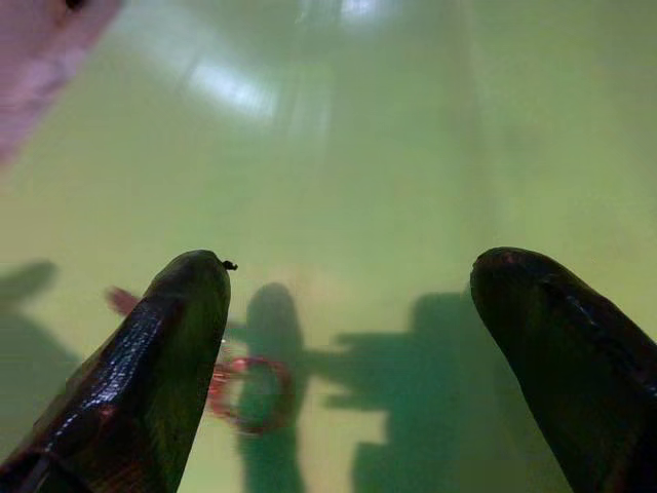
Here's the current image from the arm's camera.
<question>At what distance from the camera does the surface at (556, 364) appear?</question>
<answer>roughly 7.3 centimeters</answer>
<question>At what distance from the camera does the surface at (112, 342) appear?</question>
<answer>roughly 6.5 centimeters</answer>
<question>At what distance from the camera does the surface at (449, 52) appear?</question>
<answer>roughly 20.3 centimeters</answer>
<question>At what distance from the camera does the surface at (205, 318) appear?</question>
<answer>roughly 8.3 centimeters</answer>
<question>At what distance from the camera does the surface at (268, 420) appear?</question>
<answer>roughly 11.9 centimeters</answer>
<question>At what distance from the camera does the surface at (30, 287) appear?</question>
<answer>roughly 16.0 centimeters</answer>
